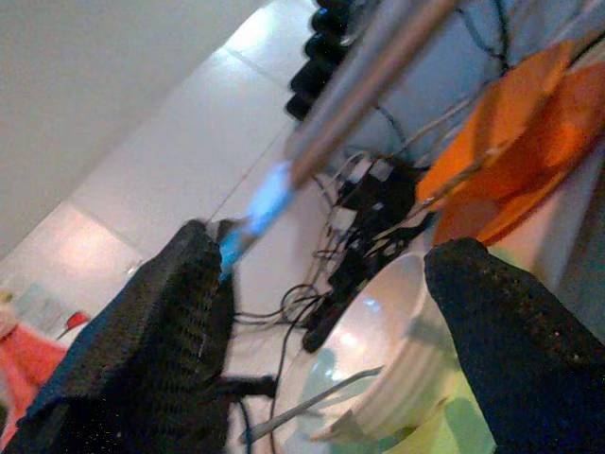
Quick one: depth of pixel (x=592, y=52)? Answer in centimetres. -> 37.9 cm.
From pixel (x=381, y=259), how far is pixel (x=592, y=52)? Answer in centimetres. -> 35.2 cm.
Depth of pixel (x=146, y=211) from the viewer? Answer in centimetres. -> 85.3 cm.
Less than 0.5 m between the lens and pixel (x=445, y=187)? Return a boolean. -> True
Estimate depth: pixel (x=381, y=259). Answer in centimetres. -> 58.2 cm.
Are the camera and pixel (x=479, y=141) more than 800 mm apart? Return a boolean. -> False
